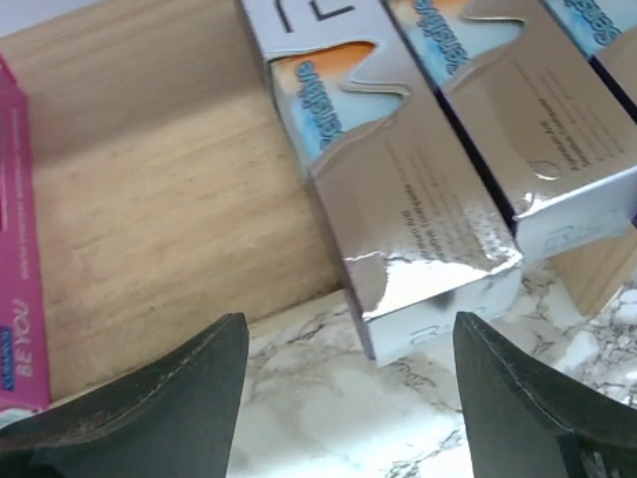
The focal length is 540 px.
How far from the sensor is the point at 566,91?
160 mm

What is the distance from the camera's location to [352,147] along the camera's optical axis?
0.545 ft

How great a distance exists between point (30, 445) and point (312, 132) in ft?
0.417

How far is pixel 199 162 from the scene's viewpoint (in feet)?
0.750

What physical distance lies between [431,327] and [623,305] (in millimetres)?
285

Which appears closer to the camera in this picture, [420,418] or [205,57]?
[205,57]

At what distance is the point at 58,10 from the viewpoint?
44.5 cm

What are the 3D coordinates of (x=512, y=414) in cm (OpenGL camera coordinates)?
(3.1, -2.8, -8.3)

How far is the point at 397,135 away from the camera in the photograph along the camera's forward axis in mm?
165

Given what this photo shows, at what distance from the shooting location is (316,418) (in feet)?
1.253

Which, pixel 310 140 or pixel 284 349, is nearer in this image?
pixel 310 140

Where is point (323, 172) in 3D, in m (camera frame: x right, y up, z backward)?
(0.002, 0.020, -0.164)

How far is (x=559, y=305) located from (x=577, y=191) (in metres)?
0.267

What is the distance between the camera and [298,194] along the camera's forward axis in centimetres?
21.2

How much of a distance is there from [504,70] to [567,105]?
2.3 centimetres

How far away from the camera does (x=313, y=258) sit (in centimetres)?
19.8

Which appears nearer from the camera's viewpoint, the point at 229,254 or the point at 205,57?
the point at 229,254

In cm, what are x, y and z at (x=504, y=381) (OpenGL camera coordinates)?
(3.3, -2.5, -9.1)

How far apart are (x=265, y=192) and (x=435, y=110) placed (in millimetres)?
78

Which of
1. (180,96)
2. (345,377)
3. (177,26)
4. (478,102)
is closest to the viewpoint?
(478,102)

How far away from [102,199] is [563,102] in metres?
0.180

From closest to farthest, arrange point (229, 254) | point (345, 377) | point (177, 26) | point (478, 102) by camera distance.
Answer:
point (478, 102) → point (229, 254) → point (177, 26) → point (345, 377)

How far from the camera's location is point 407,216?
152 mm
